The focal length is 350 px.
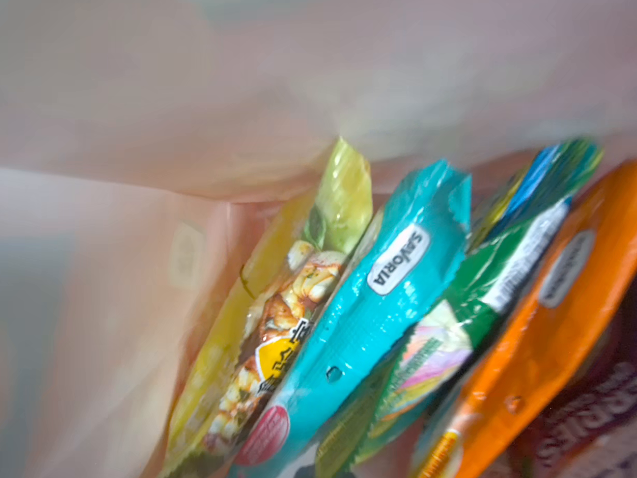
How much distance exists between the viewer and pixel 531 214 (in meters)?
0.115

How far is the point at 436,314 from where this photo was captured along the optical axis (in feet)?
0.393

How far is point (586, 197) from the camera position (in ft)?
0.361

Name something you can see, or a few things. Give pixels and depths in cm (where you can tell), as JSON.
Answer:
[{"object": "yellow packet", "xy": [273, 330]}, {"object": "yellow-green packet", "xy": [434, 341], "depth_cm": 11.9}, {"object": "teal packet", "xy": [380, 304]}, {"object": "orange packet", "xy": [558, 330]}]

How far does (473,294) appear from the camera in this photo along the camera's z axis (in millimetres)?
117

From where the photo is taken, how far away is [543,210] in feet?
0.367

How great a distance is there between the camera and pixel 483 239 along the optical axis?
0.405 ft

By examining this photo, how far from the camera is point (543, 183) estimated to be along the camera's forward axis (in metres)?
0.116

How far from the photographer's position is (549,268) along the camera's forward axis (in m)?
0.110
